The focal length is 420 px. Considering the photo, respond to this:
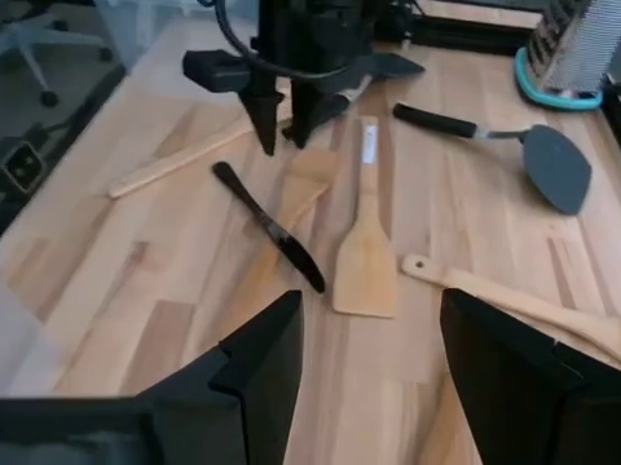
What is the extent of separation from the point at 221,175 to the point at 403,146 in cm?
23.9

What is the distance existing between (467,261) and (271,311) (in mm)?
395

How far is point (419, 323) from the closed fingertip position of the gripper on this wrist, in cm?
31.0

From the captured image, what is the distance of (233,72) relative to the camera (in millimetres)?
334

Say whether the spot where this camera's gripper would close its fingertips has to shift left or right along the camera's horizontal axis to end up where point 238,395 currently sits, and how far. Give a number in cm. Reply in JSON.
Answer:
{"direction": "left", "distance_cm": 2.8}

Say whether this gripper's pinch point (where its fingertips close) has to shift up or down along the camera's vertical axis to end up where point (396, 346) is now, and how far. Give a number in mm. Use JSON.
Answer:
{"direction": "down", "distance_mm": 88}

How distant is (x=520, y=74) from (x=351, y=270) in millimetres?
463

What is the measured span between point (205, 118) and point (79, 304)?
0.295 meters

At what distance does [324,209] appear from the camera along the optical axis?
48.6 centimetres

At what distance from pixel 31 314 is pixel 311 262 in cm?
25.0

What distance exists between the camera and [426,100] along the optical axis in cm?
62.4

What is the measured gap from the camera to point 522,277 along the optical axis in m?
0.432

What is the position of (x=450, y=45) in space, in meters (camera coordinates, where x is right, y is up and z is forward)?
(0.248, 0.330, 0.721)

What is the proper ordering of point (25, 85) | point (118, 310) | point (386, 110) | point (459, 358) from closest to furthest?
point (459, 358) → point (118, 310) → point (386, 110) → point (25, 85)

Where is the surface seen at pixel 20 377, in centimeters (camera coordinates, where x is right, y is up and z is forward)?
(-23.7, -11.9, 35.5)

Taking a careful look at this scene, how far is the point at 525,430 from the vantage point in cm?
6.6

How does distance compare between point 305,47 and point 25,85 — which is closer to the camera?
point 305,47

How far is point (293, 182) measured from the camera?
0.507 meters

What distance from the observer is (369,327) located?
0.396 metres

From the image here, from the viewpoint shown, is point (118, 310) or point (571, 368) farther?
point (118, 310)

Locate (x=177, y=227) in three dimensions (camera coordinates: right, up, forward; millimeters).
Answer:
(-144, 5, 467)

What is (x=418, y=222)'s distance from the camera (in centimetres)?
47.5

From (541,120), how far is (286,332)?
65.2cm

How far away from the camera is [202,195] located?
0.496 m

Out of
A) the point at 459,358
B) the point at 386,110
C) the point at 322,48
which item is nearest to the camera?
the point at 459,358

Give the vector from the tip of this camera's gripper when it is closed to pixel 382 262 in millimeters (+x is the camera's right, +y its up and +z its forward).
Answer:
(58, -13, 329)
